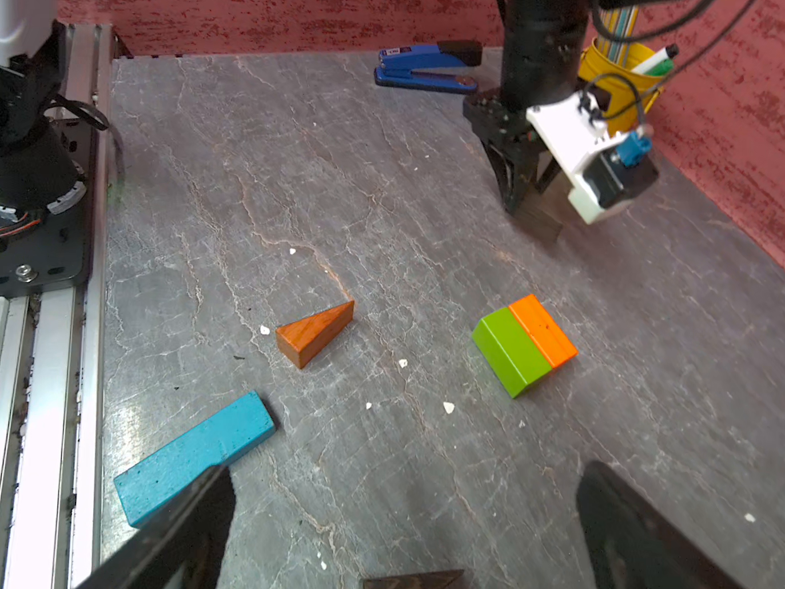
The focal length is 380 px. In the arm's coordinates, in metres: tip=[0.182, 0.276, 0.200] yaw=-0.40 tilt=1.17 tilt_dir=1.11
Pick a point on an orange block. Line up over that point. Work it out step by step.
Orange block: pixel (556, 346)
Spot straight below the gripper: (352, 567)
Offset right in the picture: about 0.153 m
Offset up in the picture: about 0.139 m
Picture right, in the arm's axes = (cos(yaw), sin(yaw)) = (cos(-0.40), sin(-0.40)) = (0.921, -0.389)
Picture up, in the arm's axes = (-sin(yaw), cos(yaw)) = (0.389, 0.921)
Move = offset right * picture right + offset up * picture up = 0.153 * (0.921, -0.389) + 0.139 * (0.389, 0.921) = (0.195, 0.069) m
Goal = tip + move = (0.182, 0.276) + (0.195, 0.069) = (0.377, 0.345) m
Length of the move = sqrt(0.195^2 + 0.069^2) = 0.207 m
Lined up already (within 0.02 m)? 0.207 >= 0.02, so no
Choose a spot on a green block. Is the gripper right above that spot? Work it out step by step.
Green block: pixel (510, 351)
Spot straight below the gripper: (352, 567)
Offset right in the picture: about 0.112 m
Offset up in the picture: about 0.131 m
Picture right, in the arm's axes = (cos(yaw), sin(yaw)) = (cos(-0.40), sin(-0.40)) = (0.921, -0.389)
Picture up, in the arm's axes = (-sin(yaw), cos(yaw)) = (0.389, 0.921)
Move = offset right * picture right + offset up * picture up = 0.112 * (0.921, -0.389) + 0.131 * (0.389, 0.921) = (0.154, 0.077) m
Goal = tip + move = (0.182, 0.276) + (0.154, 0.077) = (0.336, 0.353) m
Length of the move = sqrt(0.154^2 + 0.077^2) = 0.172 m
Lined up (within 0.02 m)? 0.172 >= 0.02, so no
